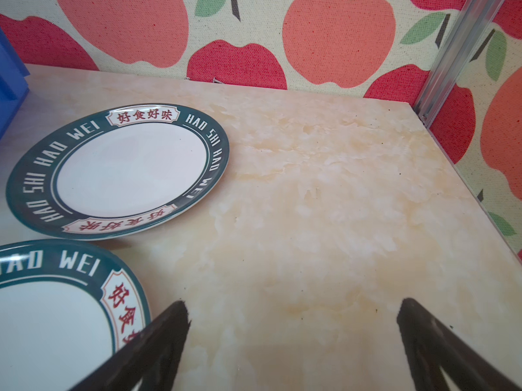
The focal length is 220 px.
sideways offset of the round white dark-rimmed plate seen at (118, 171) from fingertips ... 0.177 m to the left.
jaw tips to the round white dark-rimmed plate seen at (118, 171) forward along the tool axis ... 0.148 m.
